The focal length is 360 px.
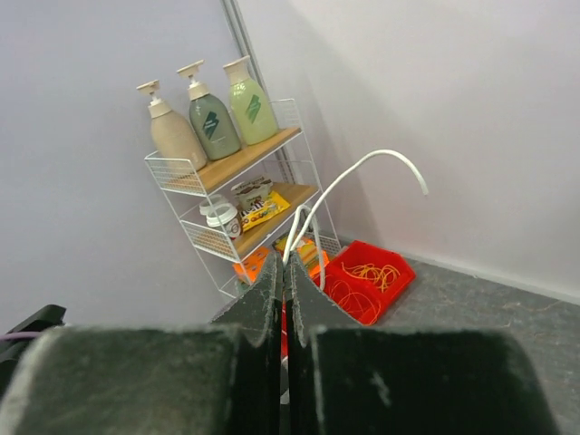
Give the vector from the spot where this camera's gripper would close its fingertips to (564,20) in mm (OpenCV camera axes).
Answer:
(401, -304, 359)

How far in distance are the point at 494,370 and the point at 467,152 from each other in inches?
30.69

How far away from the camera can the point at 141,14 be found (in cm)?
75.5

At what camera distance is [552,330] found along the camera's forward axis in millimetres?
666

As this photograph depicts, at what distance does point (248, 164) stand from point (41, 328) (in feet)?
1.472

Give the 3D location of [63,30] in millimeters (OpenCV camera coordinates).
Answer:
(-424, -354, 661)

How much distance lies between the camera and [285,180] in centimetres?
110.9

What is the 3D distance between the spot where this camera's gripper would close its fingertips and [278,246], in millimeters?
853

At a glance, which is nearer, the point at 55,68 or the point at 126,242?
the point at 55,68

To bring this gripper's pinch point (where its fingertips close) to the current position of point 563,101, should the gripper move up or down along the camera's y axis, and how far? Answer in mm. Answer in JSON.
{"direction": "up", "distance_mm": 205}

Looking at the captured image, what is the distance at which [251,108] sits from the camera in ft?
2.577

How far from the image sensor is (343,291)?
0.879m

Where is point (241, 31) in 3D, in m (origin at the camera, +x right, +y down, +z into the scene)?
(-0.125, -0.497, 0.937)

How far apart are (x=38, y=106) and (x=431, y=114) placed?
2.493 ft

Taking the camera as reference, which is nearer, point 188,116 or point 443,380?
point 443,380

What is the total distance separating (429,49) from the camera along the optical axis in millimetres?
657

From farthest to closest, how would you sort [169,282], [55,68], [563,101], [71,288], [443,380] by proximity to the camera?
1. [169,282]
2. [71,288]
3. [55,68]
4. [563,101]
5. [443,380]

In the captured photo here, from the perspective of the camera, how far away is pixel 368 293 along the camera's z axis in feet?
2.662

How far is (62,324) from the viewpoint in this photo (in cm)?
47.0

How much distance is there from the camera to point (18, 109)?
62.9cm

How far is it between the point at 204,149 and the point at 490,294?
0.719m

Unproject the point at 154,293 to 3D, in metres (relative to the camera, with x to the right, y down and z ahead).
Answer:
(-0.328, 0.184, 0.863)

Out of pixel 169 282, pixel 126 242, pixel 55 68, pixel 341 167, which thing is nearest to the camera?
pixel 55 68

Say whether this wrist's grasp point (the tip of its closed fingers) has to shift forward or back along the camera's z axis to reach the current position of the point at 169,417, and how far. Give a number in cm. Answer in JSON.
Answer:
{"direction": "back", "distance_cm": 11.8}

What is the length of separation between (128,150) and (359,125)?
53.7cm

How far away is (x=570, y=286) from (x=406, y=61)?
1.873ft
